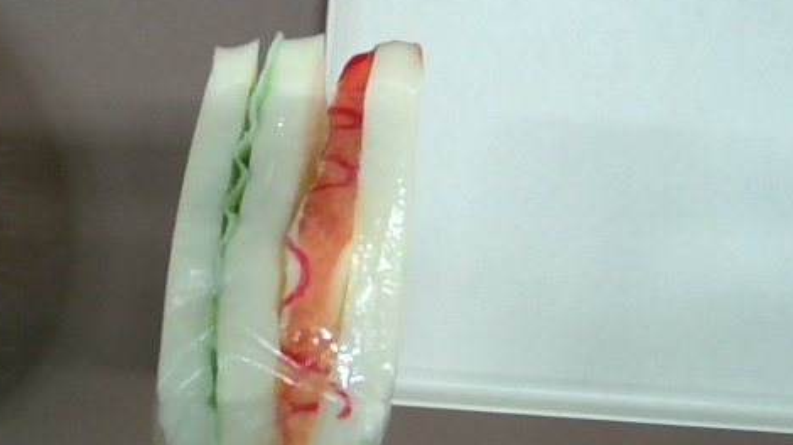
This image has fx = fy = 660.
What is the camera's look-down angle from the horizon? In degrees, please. ~75 degrees.
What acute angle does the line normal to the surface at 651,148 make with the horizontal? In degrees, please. ~90 degrees.
